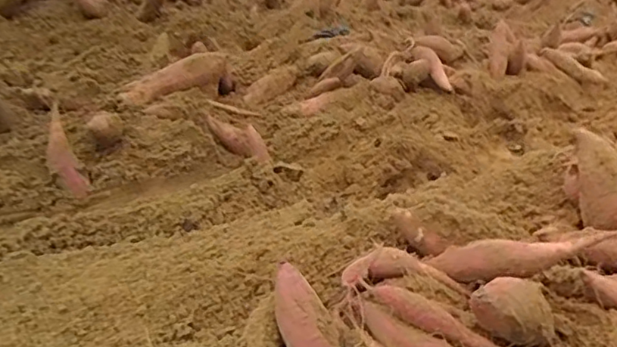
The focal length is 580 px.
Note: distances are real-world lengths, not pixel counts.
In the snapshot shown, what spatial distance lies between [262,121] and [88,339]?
816 mm

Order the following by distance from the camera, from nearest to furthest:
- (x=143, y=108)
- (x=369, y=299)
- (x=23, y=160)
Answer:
(x=369, y=299) → (x=23, y=160) → (x=143, y=108)

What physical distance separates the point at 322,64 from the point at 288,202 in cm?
63.2

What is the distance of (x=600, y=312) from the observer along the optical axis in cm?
75.3

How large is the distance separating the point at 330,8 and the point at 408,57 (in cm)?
91.5

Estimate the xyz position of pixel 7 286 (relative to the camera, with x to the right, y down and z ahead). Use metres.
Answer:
(-0.391, 0.147, 0.768)

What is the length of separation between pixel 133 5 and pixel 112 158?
3.381ft

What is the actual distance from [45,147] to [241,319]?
23.00 inches

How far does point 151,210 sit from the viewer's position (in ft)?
3.35

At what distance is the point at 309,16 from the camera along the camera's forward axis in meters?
2.43

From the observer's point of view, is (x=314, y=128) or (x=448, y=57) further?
(x=448, y=57)

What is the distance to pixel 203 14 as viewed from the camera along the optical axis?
2.15 metres

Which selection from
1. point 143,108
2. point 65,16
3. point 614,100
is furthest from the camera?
point 614,100

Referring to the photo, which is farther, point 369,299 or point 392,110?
point 392,110

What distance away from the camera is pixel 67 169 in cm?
107.1

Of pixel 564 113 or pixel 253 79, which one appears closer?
pixel 253 79

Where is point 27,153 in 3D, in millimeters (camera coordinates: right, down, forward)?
(-524, -38, 1102)

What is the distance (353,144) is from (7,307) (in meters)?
0.89

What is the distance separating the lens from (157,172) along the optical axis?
3.775 feet

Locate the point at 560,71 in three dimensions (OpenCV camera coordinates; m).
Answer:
(0.902, -0.366, 2.059)

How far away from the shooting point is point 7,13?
1.74m

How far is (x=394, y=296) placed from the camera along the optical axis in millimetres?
666

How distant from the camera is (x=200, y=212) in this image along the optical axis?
1050mm
